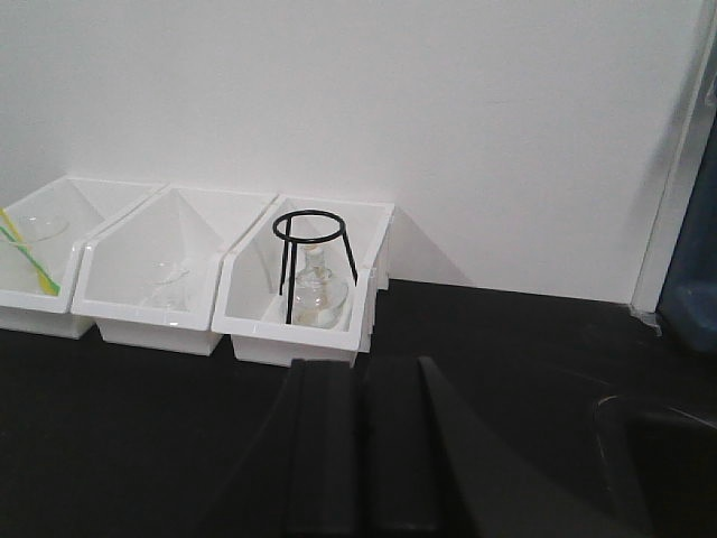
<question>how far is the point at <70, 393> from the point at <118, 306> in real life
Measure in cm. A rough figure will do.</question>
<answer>about 10 cm</answer>
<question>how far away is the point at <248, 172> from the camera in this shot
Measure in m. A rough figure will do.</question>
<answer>about 0.74 m</answer>
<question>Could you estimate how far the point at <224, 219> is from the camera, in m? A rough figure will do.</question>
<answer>about 0.77 m</answer>
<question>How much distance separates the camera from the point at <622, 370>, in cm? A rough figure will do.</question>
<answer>about 61 cm</answer>
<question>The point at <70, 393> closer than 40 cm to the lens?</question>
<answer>no</answer>
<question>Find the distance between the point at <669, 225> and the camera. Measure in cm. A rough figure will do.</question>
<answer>about 66 cm</answer>
